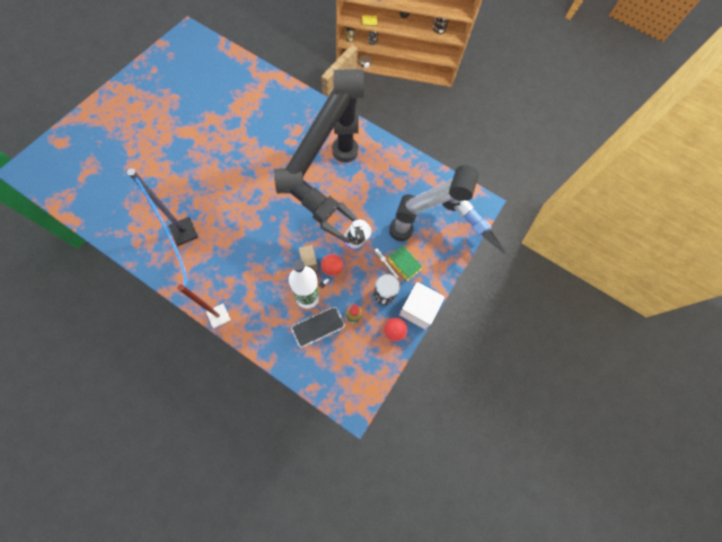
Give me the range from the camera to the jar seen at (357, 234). 115 cm
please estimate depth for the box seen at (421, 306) 119 cm
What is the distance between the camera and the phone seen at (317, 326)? 122 cm
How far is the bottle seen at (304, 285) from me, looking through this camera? 105 cm
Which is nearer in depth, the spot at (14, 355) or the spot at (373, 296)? the spot at (373, 296)
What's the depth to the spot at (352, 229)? 115 cm
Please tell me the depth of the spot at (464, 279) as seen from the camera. 216 cm
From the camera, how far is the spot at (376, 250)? 132 cm
